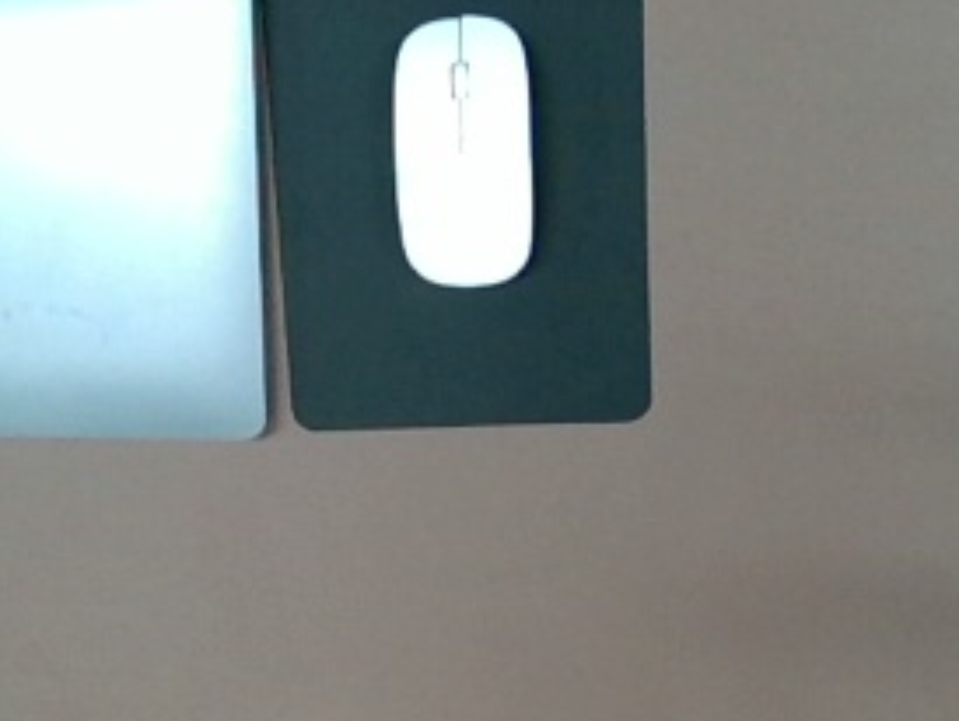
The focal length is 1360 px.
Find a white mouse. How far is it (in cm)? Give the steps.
Position in the image: (460, 64)
Edge pixels: (458, 19), (468, 285)
Apparent size = √((468 − 458)² + (285 − 19)²) = 266 px
Actual size ≈ 11.3 cm
Depth = focal length × actual size / apparent size = 1360 × 11.3 / 266 = 57.8 cm
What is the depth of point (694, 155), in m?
0.590
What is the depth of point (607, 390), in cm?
61.4
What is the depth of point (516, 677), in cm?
64.7
